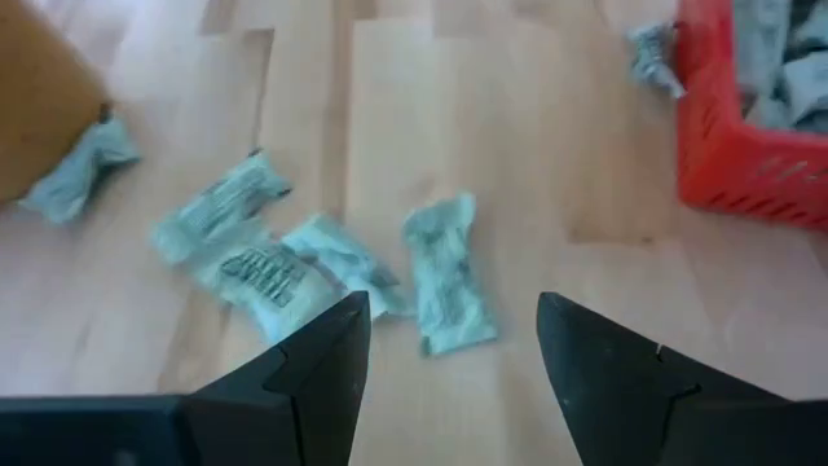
gripper axis vs the red basket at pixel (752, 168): inside 1.7 in? Yes or no?
no

